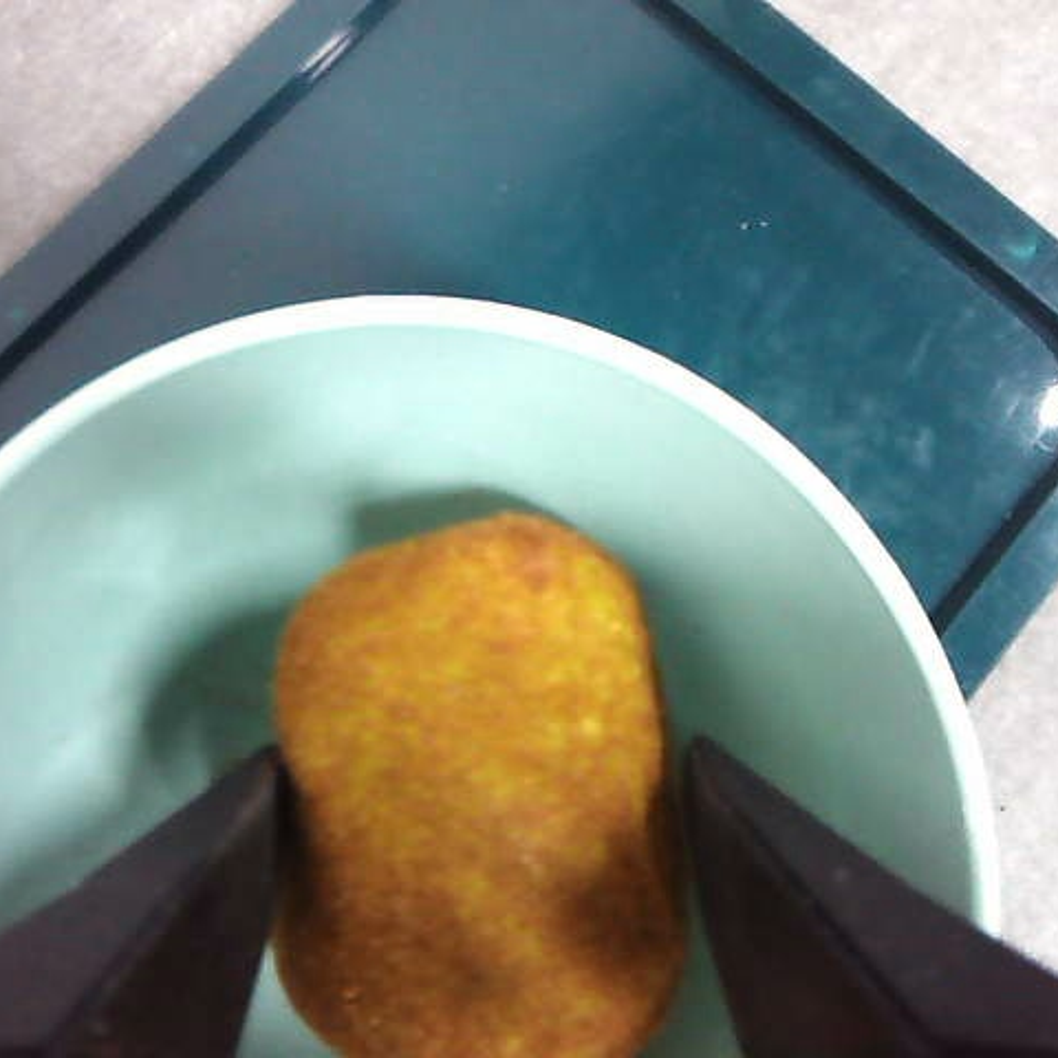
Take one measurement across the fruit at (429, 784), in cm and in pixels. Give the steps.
Actual size ≈ 4.3 cm
Opposite edges: (292, 784), (666, 784)
Size in pixels = 666 - 292 = 374 px
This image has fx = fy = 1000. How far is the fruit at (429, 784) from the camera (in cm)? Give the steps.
Depth = focal length × actual size / size in pixels = 1000 × 4.3 / 374 = 11.5 cm
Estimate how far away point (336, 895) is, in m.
0.109
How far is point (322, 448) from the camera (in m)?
0.137
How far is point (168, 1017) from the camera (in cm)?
8.8
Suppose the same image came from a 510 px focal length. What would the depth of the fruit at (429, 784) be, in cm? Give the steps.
Depth = focal length × actual size / size in pixels = 510 × 4.3 / 374 = 5.9 cm
